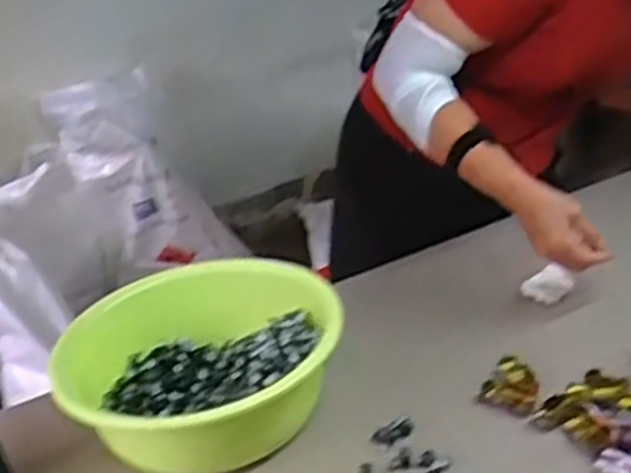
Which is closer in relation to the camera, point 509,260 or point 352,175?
point 509,260

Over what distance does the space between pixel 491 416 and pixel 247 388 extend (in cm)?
28.9

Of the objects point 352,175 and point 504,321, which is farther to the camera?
point 352,175

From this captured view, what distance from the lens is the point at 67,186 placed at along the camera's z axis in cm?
232.5

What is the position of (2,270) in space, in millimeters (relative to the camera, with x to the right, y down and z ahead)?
(-778, 85, 2132)

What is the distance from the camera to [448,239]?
129.9 centimetres

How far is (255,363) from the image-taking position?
3.322ft

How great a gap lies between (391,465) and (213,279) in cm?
33.4

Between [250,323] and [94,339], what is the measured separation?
19.4cm

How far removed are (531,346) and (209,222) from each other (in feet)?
4.90

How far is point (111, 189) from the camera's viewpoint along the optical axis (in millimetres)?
2330

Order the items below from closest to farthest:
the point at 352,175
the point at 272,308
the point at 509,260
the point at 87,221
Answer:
1. the point at 272,308
2. the point at 509,260
3. the point at 352,175
4. the point at 87,221

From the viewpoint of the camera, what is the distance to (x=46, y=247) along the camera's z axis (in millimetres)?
2414

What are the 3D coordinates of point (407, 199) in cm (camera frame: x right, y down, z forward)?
(14.2, -5.6, 131.4)

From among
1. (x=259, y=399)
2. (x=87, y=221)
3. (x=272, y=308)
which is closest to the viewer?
(x=259, y=399)

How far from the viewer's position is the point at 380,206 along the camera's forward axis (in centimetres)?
134.8

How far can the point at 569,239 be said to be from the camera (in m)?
1.07

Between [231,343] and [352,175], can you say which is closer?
[231,343]

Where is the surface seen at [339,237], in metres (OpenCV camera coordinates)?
(0.041, 0.002, 1.422)

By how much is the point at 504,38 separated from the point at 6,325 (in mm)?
1507

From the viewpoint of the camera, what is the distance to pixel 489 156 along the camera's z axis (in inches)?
42.72

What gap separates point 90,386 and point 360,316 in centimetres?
49.0

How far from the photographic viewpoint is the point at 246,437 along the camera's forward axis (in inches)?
35.52
